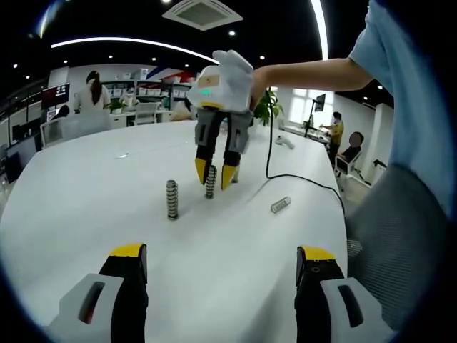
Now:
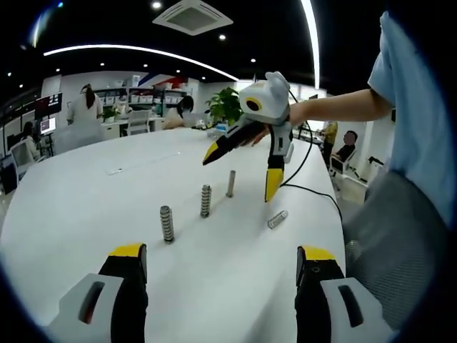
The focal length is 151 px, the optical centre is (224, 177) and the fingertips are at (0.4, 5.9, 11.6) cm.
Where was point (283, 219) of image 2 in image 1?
[286, 205]
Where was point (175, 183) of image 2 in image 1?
[181, 167]
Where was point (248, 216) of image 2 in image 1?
[251, 201]
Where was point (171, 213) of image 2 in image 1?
[176, 187]
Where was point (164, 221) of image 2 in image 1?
[169, 195]
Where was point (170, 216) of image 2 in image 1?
[176, 191]
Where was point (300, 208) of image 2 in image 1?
[304, 198]
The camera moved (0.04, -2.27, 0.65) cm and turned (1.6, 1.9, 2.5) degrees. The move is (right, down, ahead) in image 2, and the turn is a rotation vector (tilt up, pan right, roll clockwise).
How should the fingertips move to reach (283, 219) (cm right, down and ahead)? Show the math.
Same point in image 1: (286, 205)
Lens distortion: too large to triangulate
Depth ≈ 25.8 cm
Right of the camera ≈ 11.0 cm
Down from the camera ≈ 7.9 cm
Offset = (right, down, depth) − fingertips = (11.0, 7.9, 25.8) − (0.4, 5.9, 11.6) = (10.6, 2.0, 14.2) cm
Between the fingers? no
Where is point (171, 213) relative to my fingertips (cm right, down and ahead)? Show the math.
Same point in image 1: (176, 187)
Lens distortion: too large to triangulate
Depth ≈ 17.5 cm
Right of the camera ≈ -6.7 cm
Down from the camera ≈ 4.4 cm
Offset = (right, down, depth) − fingertips = (-6.7, 4.4, 17.5) − (0.4, 5.9, 11.6) = (-7.1, -1.5, 5.9) cm
Between the fingers? no
